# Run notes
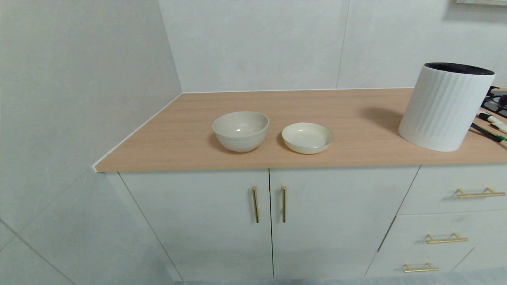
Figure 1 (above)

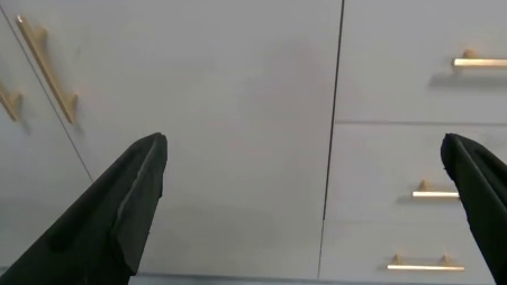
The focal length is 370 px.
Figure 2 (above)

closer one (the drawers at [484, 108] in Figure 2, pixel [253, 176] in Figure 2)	the drawers at [484, 108] in Figure 2
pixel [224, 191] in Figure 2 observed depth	0.594 metres
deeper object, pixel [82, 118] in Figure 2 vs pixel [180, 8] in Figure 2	pixel [82, 118] in Figure 2
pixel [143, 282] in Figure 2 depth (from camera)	0.911 metres
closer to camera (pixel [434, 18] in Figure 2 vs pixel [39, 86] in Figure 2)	pixel [434, 18] in Figure 2
